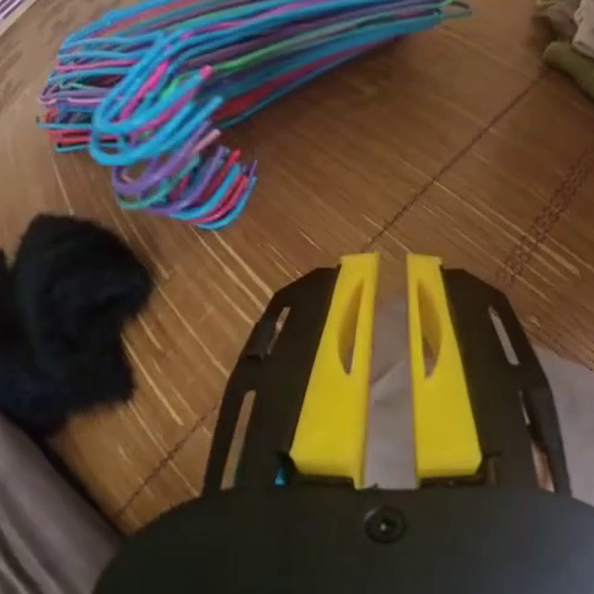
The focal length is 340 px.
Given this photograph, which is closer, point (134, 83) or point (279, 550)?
point (279, 550)

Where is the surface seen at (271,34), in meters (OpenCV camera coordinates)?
(-0.035, -0.213, 0.238)

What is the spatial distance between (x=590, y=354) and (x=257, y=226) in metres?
0.32

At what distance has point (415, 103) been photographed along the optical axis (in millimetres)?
313

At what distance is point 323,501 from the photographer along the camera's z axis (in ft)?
0.18

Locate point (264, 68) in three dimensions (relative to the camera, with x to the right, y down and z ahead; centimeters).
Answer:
(-4.2, -20.5, 27.8)

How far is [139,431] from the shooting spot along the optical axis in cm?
30.1

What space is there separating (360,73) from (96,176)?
0.36 metres

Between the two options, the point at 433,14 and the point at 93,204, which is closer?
the point at 433,14

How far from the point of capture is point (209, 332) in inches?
11.98

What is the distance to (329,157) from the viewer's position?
0.32 m

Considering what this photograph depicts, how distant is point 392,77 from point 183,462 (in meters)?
0.44

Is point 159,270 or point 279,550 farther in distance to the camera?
point 159,270

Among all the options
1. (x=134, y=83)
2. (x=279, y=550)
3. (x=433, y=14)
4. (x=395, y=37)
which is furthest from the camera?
(x=395, y=37)

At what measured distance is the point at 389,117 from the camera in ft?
1.03

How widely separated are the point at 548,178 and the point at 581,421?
22.6 centimetres

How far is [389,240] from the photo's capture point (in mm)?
280

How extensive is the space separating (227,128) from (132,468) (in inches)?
14.07

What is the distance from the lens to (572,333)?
217 millimetres

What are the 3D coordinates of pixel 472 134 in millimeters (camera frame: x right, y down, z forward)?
(169, -162, 285)

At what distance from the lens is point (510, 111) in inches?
11.05

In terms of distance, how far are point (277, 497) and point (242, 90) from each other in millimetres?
336

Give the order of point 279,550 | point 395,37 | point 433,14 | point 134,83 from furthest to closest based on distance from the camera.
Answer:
point 395,37
point 433,14
point 134,83
point 279,550
